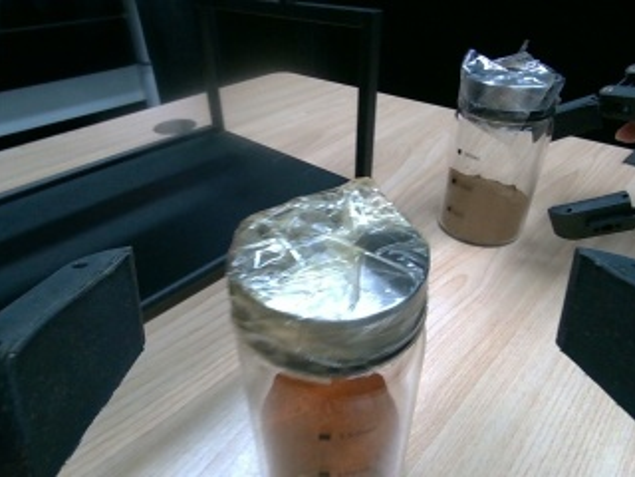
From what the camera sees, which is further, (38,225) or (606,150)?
(606,150)

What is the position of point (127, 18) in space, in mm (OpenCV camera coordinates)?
(-551, -637, 1231)

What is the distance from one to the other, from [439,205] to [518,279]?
0.091 meters

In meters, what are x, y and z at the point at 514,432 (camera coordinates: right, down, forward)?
(0.081, 0.079, 0.177)

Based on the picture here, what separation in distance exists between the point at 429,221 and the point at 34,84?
1324mm

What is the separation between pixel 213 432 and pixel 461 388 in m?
0.111

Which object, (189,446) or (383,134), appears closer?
(189,446)

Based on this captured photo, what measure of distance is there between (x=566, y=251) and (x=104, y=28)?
1387 millimetres

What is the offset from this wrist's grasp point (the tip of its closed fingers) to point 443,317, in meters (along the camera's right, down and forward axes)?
(0.061, 0.034, 0.118)

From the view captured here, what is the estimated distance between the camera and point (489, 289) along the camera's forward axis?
0.251m

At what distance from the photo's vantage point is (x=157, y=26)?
130.0 centimetres

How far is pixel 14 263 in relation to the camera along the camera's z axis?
0.250m

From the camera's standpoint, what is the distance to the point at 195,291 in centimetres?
24.8

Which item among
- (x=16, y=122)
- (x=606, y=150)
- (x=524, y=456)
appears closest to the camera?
(x=524, y=456)

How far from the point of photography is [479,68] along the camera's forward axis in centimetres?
25.9

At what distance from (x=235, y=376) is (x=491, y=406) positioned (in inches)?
4.53

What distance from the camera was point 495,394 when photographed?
7.58 inches

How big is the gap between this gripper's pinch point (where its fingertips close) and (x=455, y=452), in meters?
0.107

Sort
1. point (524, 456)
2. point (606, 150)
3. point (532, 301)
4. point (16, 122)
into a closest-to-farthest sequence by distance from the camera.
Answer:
point (524, 456), point (532, 301), point (606, 150), point (16, 122)

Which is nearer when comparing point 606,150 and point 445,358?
point 445,358

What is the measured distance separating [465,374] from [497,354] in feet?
0.072

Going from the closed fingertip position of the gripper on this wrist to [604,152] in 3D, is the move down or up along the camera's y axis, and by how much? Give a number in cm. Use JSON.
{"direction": "up", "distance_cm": 8.8}

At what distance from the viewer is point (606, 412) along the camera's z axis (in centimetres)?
18.4

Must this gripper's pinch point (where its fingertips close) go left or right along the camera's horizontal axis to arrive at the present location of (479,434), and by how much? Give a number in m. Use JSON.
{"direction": "right", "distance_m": 0.059}

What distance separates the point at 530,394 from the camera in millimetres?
192

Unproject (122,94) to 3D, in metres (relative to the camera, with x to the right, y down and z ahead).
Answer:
(-0.587, -0.432, 1.273)

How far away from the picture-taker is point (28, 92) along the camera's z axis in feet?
3.736
